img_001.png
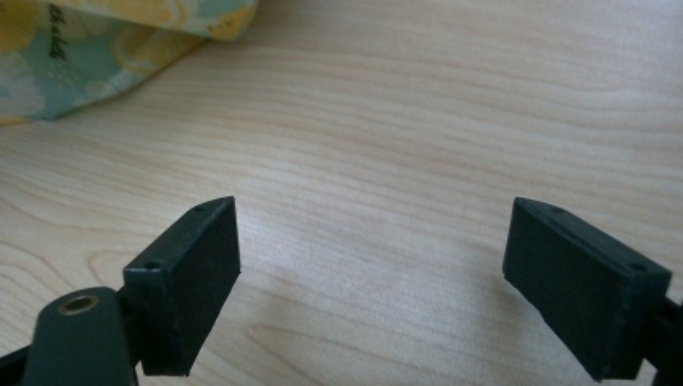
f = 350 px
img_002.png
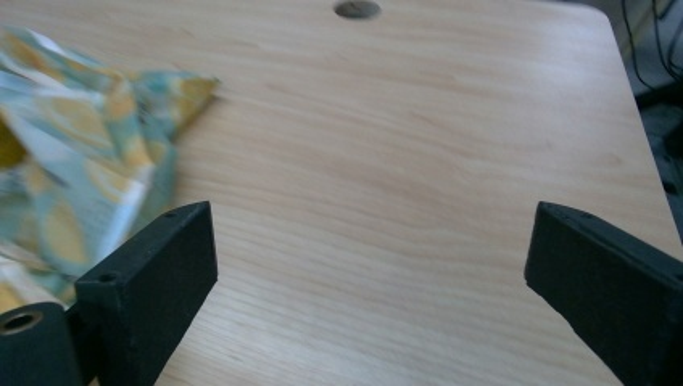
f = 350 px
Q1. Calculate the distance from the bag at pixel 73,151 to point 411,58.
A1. 257mm

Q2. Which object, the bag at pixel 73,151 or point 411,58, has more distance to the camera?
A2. point 411,58

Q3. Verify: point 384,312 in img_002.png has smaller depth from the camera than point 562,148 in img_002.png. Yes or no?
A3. yes

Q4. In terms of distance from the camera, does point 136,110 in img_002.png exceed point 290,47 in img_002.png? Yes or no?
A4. no

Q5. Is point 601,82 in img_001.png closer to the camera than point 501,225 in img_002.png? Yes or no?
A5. yes

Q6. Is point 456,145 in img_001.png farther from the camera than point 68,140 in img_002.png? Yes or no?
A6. no

